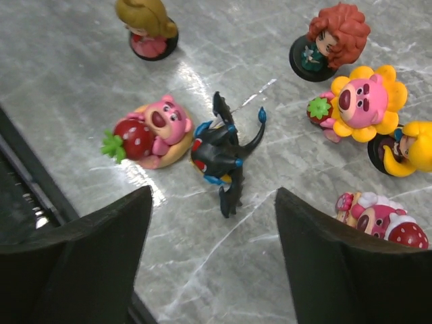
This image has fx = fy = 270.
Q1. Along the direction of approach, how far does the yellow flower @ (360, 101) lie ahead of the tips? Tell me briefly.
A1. 72 millimetres along the approach axis.

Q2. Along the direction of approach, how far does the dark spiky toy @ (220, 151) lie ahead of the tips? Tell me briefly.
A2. 39 millimetres along the approach axis.

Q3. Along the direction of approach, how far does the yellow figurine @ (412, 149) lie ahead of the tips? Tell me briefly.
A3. 43 millimetres along the approach axis.

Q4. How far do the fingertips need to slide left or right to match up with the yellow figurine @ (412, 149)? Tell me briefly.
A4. Looks like 137 millimetres right.

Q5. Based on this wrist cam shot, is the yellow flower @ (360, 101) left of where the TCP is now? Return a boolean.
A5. false

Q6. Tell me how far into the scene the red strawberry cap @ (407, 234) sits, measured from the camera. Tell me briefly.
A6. Depth: 160 millimetres.

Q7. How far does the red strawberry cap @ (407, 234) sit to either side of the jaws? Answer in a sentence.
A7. It's 119 millimetres right.

